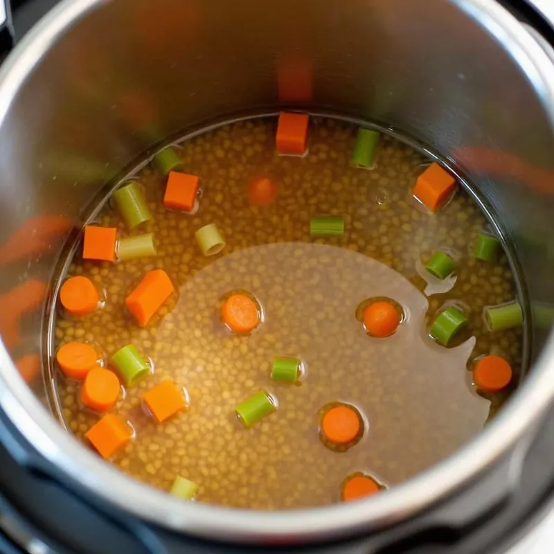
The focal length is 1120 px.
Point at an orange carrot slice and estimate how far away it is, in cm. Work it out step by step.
Position in the image: (149, 296)
Opposite edges: (133, 317), (165, 273)
Apparent span = √((165 - 133)² + (317 - 273)²) = 54 px
True span ≈ 2.3 cm
Distance from the camera = focal length · true span / apparent span = 1120 · 2.3 / 54 = 47.7 cm
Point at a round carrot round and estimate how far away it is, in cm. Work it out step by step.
Position in the image: (77, 359)
Opposite edges: (57, 359), (97, 359)
Apparent span = 97 - 57 = 40 px
True span ≈ 1.7 cm
Distance from the camera = focal length · true span / apparent span = 1120 · 1.7 / 40 = 47.6 cm
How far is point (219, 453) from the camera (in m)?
0.455
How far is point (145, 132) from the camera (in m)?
0.498
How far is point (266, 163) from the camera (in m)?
0.501
